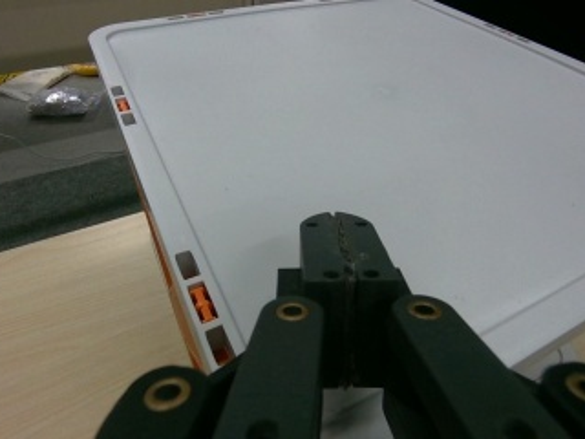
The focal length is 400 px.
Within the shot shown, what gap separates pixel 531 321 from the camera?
0.099 metres

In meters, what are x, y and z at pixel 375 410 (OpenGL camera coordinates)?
(0.016, -0.037, -0.076)

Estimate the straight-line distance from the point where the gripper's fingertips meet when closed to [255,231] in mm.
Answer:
26

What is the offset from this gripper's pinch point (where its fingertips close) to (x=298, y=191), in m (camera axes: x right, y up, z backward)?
(-0.010, 0.016, -0.024)

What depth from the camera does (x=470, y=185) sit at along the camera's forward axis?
0.466 ft

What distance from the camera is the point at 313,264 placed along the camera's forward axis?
0.079 m

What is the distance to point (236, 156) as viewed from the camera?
0.491 feet

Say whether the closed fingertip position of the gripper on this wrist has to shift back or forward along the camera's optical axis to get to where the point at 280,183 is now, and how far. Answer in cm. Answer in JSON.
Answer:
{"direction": "forward", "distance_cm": 2.8}

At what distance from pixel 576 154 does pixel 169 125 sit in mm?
166

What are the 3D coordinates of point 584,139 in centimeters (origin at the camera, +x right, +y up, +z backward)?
(12.4, 3.4, -16.4)

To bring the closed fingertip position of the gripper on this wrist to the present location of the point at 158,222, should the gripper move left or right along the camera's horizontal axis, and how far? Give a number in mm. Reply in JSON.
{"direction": "left", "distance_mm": 54}

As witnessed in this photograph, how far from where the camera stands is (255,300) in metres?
0.094

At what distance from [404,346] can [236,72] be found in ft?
0.570

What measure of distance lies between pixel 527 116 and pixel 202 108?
0.482 feet

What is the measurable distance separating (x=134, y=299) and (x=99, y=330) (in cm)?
3.2

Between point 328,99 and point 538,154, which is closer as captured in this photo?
point 538,154

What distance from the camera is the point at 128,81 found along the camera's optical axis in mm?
191

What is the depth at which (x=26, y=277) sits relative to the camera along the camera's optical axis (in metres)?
0.313

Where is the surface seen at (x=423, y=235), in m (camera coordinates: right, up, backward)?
(0.040, -0.005, -0.120)

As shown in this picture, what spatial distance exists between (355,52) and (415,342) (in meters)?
0.198

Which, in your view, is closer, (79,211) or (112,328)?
(112,328)

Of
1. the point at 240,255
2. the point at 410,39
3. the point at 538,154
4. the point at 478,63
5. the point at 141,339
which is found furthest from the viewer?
the point at 141,339

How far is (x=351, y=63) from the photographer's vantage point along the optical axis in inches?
8.34

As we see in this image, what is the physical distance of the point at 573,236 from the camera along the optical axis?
0.124 meters

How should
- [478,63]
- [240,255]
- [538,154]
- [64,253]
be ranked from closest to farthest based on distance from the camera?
1. [240,255]
2. [538,154]
3. [478,63]
4. [64,253]

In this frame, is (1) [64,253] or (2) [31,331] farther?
(1) [64,253]

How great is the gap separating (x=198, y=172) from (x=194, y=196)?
0.013 metres
